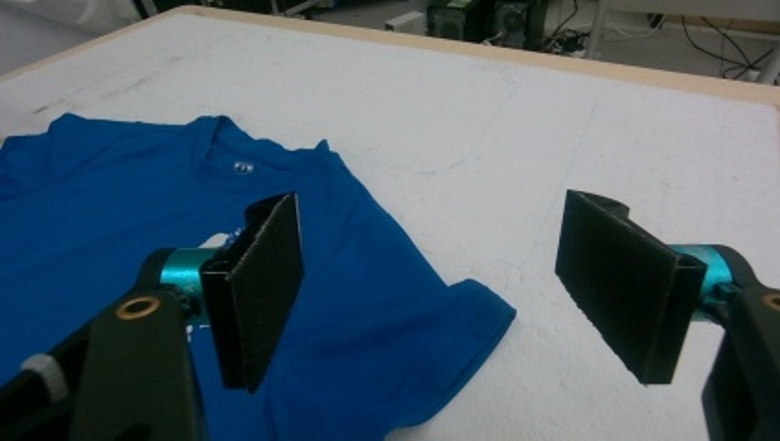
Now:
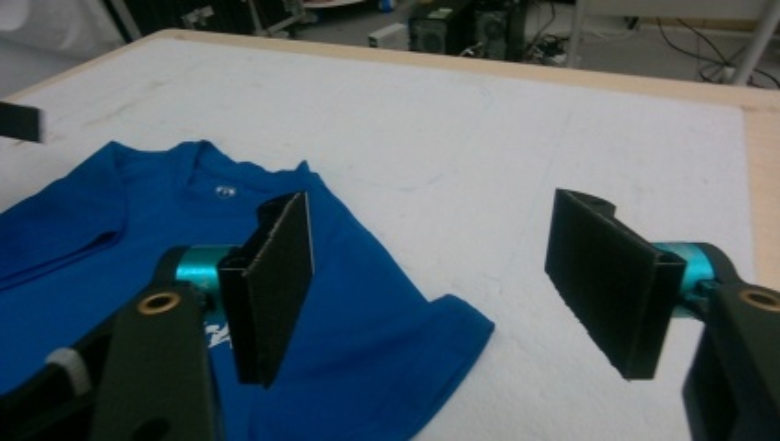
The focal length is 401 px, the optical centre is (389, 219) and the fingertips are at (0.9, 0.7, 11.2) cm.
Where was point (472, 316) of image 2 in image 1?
[493, 301]
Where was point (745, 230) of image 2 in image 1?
[776, 230]
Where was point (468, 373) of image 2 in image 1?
[487, 359]
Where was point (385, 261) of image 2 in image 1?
[404, 244]
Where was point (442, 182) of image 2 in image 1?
[463, 168]
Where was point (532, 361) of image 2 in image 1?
[552, 350]
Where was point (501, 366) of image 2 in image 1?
[520, 354]
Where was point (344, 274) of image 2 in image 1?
[362, 255]
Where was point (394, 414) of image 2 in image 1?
[410, 396]
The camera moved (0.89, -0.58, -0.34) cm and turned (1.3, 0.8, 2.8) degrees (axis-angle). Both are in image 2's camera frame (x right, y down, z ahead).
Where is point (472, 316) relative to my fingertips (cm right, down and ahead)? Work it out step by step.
Match in image 1: (493, 301)
Lens distortion: small
Without the rotation = (493, 301) rotated by (-1.3, -0.8, -2.8) degrees = (492, 305)
Parallax in x = 492 - 472 = 20 px
Pixels from centre = 492 - 389 = 103 px
Depth = (focal length · move right - pixels from centre · move ahead) / parallax = (401 · 0.89 - 103 · (-0.34)) / 20 = (356.89 - (-35.02)) / 20 = 391.91 / 20 = 19.6 cm
Right of the camera = (x - centre x) · depth / focal length = (472 - 389) · 19.6 / 401 = 4.1 cm
Down from the camera = (y - centre y) · depth / focal length = (316 - 219) · 19.6 / 401 = 4.7 cm
From the fingertips = (right, down, depth) - fingertips = (4.1, 4.7, 19.6) - (0.9, 0.7, 11.2) = (3.2, 4.0, 8.4) cm
Would the fingertips close on that exact spot? no
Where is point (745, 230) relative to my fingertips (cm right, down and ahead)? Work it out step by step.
Match in image 1: (776, 230)
Lens distortion: small
Without the rotation = (776, 230) rotated by (-1.3, -0.8, -2.8) degrees = (766, 220)
Parallax in x = 766 - 745 = 21 px
Pixels from centre = 766 - 389 = 377 px
Depth = (focal length · move right - pixels from centre · move ahead) / parallax = (401 · 0.89 - 377 · (-0.34)) / 21 = (356.89 - (-128.18)) / 21 = 485.07 / 21 = 23.1 cm
Right of the camera ≈ 20.8 cm
Down from the camera ≈ 0.6 cm
From the fingertips = (right, down, depth) - fingertips = (20.8, 0.6, 23.1) - (0.9, 0.7, 11.2) = (19.9, -0.1, 11.9) cm
Would the fingertips close on that exact spot? no
